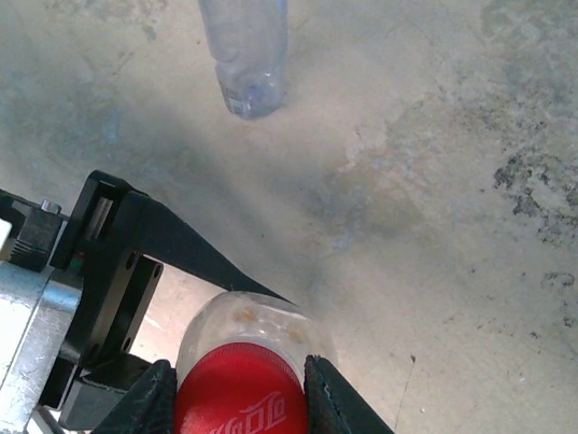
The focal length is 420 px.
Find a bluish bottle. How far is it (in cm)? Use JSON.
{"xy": [245, 45], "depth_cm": 26.3}
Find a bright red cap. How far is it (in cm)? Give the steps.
Pixel: (240, 417)
Edge pixels: (175, 419), (307, 419)
Span in the image = 307 - 175 = 132 px
True span ≈ 2.7 cm
Depth = focal length * true span / span in the image = 420 * 2.7 / 132 = 8.6 cm
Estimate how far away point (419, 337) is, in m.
0.319
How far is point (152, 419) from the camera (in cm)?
7.3
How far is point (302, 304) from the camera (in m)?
0.334
